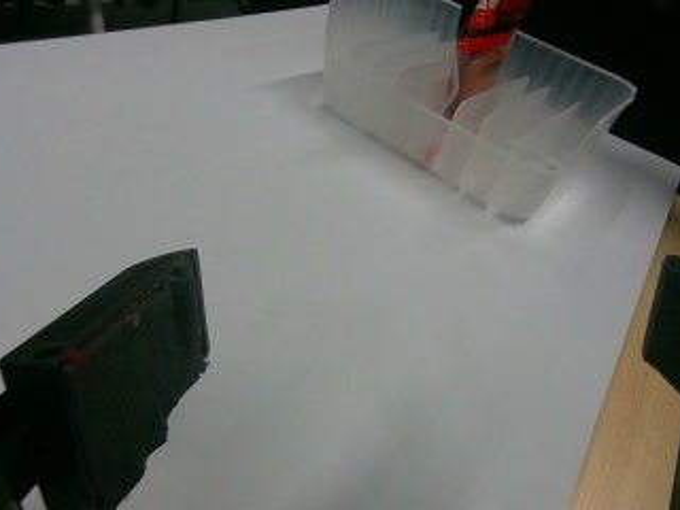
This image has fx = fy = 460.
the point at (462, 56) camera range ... 32 cm
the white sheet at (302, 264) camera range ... 27 cm
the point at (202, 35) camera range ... 49 cm
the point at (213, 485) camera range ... 18 cm
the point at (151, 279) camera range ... 8 cm
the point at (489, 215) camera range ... 34 cm
